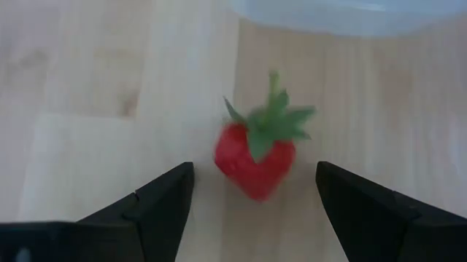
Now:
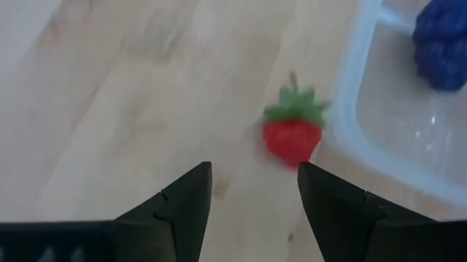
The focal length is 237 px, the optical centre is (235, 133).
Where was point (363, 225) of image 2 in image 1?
on the gripper
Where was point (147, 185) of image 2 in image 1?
[39, 130]
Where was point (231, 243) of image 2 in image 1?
[154, 166]
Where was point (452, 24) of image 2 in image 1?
out of view
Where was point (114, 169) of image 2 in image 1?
out of view
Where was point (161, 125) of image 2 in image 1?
[39, 60]
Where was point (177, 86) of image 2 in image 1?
[47, 11]
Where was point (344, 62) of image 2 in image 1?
out of view
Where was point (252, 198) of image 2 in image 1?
[166, 110]
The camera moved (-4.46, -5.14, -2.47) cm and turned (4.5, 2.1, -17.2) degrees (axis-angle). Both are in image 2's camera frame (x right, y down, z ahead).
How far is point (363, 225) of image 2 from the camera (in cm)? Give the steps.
Match in image 1: it moves with the camera, so can't triangulate
Depth: about 6.1 cm
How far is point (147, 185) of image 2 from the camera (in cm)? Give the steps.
Match in image 1: (39, 130)
Lens distortion: small
With the camera's turn undone = (39, 130) rotated by (-4.5, -2.1, 17.2) degrees = (33, 88)
Shift in x = 33 - 147 = -114 px
Pixels from centre = 33 - 235 = -202 px
Depth = (focal length * move right - pixels from centre * move ahead) / shift = (237 * (-4.46) - (-202) * (-2.47)) / (-114) = (-1057.02 - 498.94) / (-114) = -1555.96 / (-114) = 13.6 cm
